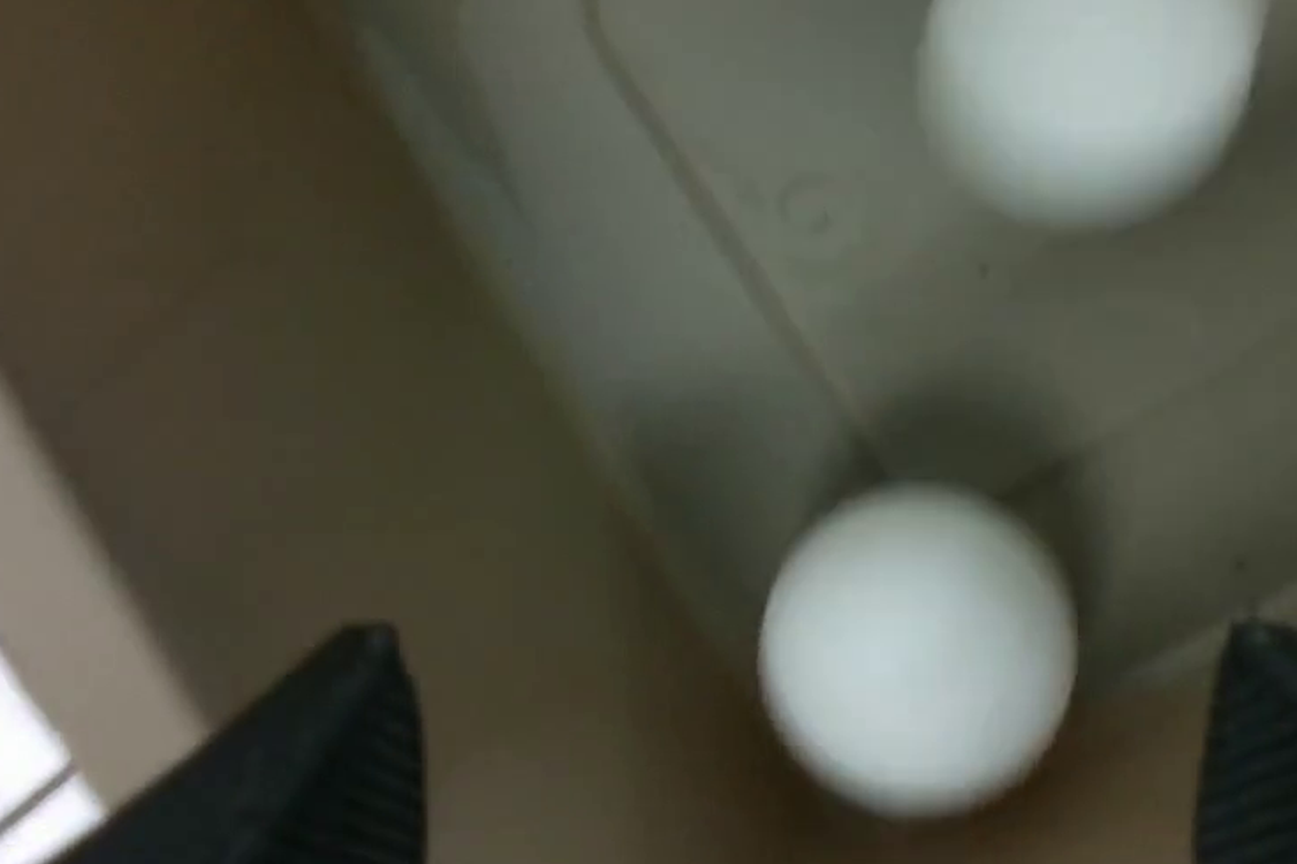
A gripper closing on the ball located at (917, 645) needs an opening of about 4.8 cm.
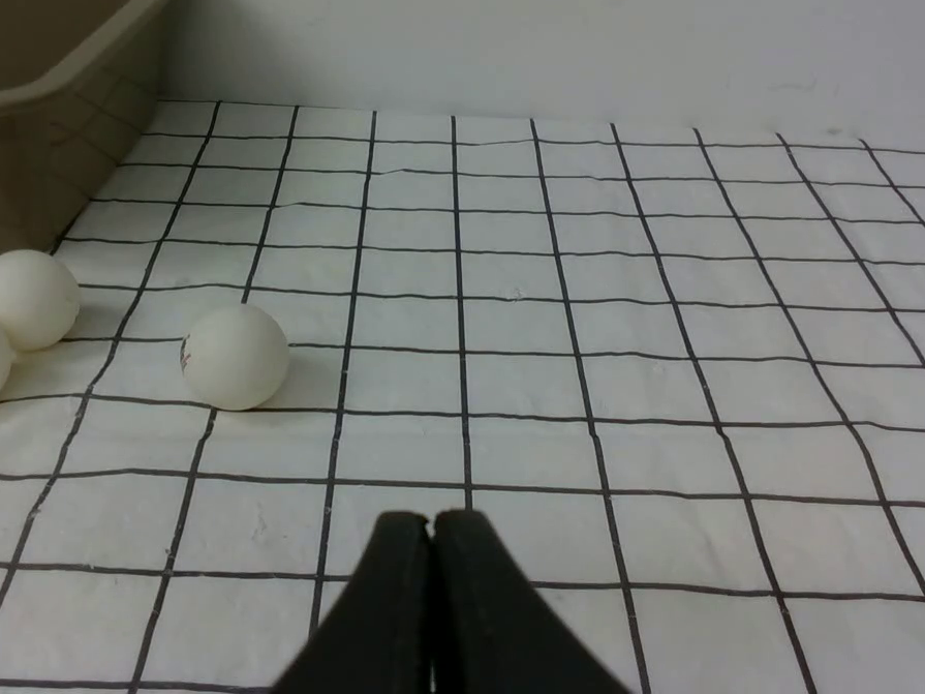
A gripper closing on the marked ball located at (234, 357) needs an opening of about 4.0 cm.
